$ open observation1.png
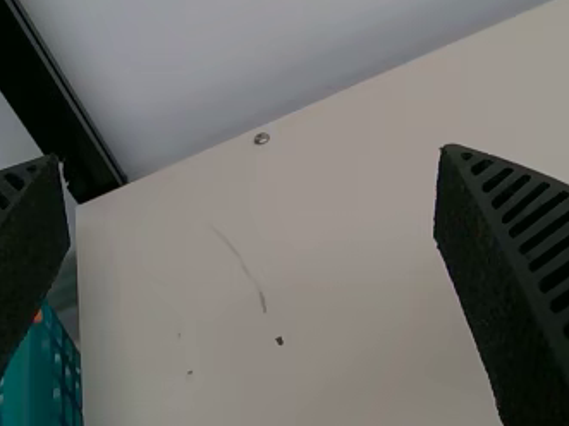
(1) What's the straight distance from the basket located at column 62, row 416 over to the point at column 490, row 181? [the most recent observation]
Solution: Straight line: 14.9 inches.
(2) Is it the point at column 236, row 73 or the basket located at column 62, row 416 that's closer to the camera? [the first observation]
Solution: I'd say the basket located at column 62, row 416.
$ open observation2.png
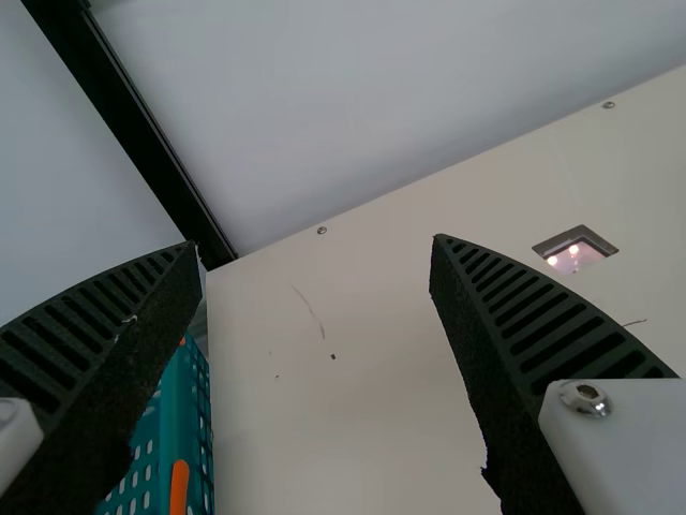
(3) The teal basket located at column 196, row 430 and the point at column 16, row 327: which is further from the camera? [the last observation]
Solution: It would be the teal basket located at column 196, row 430.
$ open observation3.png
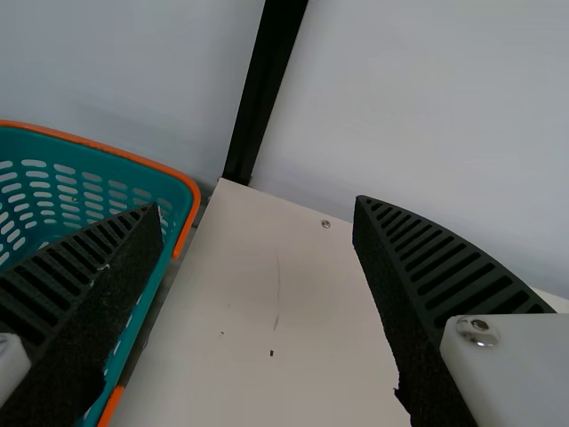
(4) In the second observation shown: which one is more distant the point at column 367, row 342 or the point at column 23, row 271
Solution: That's the point at column 23, row 271.
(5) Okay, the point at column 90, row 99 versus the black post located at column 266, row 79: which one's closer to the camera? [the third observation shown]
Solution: the black post located at column 266, row 79
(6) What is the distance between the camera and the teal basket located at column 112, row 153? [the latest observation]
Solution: It's roughly 18.4 inches from the lens.
